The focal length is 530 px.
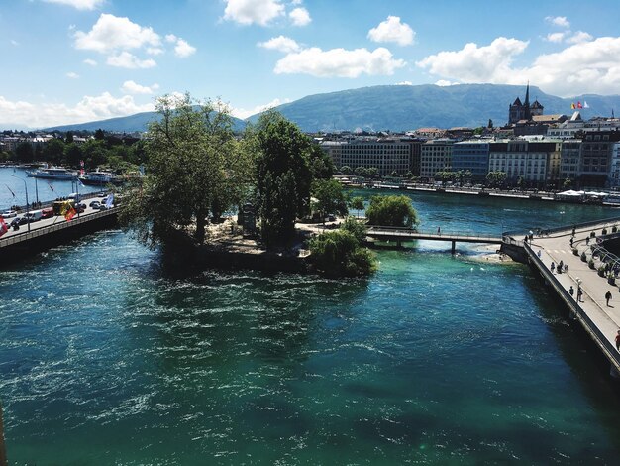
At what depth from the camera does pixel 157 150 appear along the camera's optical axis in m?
72.6

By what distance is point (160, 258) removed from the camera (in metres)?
71.4

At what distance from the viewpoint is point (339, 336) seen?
147ft

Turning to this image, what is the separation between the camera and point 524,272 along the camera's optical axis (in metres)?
68.8

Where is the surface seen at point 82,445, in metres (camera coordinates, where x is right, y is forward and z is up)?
(-12.39, 29.11, -11.58)

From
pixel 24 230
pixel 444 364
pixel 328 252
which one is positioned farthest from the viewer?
pixel 24 230

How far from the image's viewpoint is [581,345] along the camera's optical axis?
44938 millimetres

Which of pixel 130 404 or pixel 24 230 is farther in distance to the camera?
pixel 24 230

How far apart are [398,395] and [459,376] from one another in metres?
5.68

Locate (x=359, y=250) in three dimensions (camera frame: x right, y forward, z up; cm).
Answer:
(611, 6656, -216)

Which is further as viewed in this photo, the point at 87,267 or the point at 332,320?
the point at 87,267

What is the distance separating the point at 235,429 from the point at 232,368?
8.01 metres

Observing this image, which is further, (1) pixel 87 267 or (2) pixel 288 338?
(1) pixel 87 267

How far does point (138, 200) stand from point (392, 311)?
3593 cm

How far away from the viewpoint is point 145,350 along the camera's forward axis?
40.9m

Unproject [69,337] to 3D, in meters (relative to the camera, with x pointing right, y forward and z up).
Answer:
(-19.39, 43.12, -8.44)

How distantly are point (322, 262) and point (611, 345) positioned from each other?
111ft

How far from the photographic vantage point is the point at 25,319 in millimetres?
46688

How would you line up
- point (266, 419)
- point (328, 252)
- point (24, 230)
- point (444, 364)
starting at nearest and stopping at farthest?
point (266, 419) → point (444, 364) → point (328, 252) → point (24, 230)

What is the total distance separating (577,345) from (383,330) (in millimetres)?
16247

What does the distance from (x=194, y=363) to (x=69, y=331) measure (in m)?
12.8

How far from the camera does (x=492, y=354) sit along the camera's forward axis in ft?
138

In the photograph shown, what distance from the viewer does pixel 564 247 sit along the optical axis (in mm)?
75938
